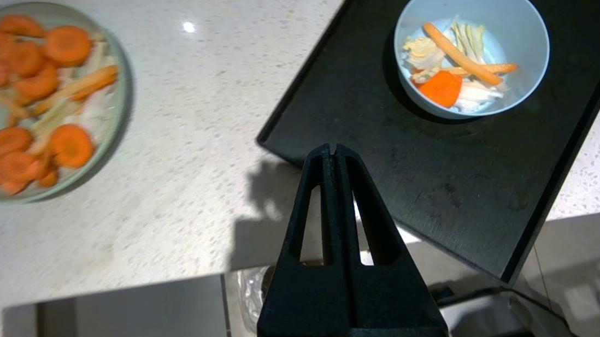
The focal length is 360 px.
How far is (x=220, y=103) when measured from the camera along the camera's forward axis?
346mm

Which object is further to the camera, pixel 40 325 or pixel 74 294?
pixel 40 325

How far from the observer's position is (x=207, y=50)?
35.6 cm

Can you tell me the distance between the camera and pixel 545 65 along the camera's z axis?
0.271m

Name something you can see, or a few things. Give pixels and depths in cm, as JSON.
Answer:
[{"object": "tray", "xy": [443, 181], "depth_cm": 31.9}]

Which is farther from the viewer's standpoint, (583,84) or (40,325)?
(40,325)

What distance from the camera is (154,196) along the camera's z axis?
1.094ft

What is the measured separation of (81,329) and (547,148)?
554 mm

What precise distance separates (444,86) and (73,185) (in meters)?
0.352

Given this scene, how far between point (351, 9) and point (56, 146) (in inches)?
12.02

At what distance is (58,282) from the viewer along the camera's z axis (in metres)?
0.324

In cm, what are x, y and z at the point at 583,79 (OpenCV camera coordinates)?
(26.1, -8.2, 32.4)

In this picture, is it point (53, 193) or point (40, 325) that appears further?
point (40, 325)

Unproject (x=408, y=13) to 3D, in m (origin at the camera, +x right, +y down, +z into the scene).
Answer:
(0.091, -0.130, 0.298)

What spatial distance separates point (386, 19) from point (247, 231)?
0.243 meters

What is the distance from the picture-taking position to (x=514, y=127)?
322mm

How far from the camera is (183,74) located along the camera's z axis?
353 millimetres

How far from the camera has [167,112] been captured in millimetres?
347
